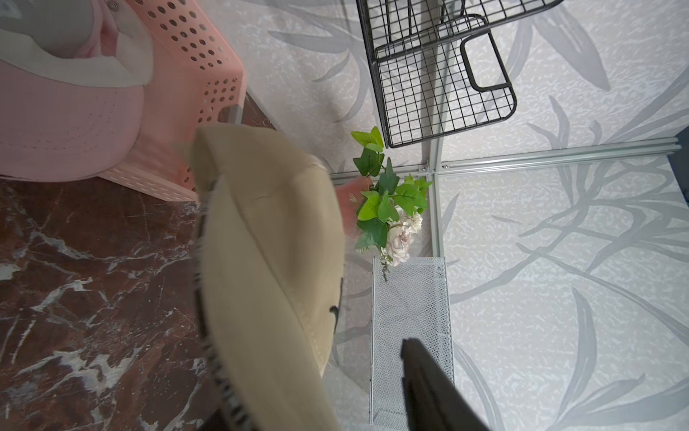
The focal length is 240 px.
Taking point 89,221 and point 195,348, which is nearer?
point 89,221

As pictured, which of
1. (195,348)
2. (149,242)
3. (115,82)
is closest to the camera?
(115,82)

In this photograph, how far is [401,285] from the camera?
2.296ft

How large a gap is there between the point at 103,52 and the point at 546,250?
0.901 m

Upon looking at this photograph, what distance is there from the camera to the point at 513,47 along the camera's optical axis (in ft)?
1.420

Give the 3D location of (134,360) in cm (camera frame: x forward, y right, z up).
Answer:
(27.9, -24.2, -15.8)

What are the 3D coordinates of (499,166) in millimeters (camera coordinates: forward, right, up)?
(718, 465, 133)

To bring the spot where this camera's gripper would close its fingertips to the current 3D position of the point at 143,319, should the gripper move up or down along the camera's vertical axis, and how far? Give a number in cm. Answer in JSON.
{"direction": "down", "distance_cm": 6.7}

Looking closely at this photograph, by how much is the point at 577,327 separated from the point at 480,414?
300mm

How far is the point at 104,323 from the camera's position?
254 mm

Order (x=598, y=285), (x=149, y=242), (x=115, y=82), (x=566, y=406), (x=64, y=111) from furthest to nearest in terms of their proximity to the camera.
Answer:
(x=598, y=285), (x=566, y=406), (x=149, y=242), (x=115, y=82), (x=64, y=111)

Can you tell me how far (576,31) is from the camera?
1.316 feet

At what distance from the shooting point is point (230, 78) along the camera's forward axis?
36.0 cm

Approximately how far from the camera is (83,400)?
0.235 metres

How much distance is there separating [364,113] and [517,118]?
370mm

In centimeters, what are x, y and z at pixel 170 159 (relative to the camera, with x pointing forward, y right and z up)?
(32.3, -23.1, 6.8)

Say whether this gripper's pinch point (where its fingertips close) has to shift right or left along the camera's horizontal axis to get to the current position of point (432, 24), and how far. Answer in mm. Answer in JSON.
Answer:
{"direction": "right", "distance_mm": 137}

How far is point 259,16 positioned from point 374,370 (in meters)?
0.739

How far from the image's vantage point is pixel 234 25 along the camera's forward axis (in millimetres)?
412

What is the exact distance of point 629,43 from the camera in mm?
415

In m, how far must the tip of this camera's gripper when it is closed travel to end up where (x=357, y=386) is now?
0.677

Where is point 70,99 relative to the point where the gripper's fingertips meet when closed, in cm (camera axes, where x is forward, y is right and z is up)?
(7.6, -19.4, 12.7)

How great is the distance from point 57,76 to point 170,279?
231 mm

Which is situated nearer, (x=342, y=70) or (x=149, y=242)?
(x=149, y=242)

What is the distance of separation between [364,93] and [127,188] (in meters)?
0.455

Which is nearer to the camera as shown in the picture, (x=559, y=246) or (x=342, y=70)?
(x=342, y=70)

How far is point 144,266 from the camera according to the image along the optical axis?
294mm
